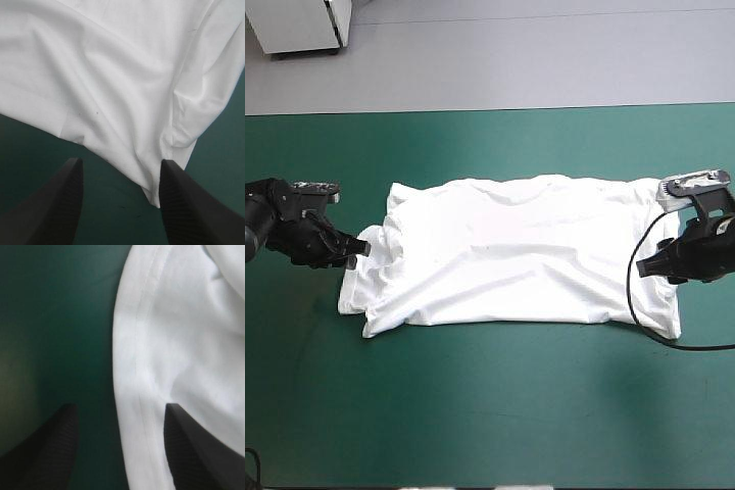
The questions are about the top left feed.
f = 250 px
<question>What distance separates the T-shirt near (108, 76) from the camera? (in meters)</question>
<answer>That's 0.290 m.</answer>
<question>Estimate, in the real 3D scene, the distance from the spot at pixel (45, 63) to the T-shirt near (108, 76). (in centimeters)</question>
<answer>Roughly 7.8 cm in a straight line.</answer>
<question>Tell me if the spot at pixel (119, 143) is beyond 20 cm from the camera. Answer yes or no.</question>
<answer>yes</answer>
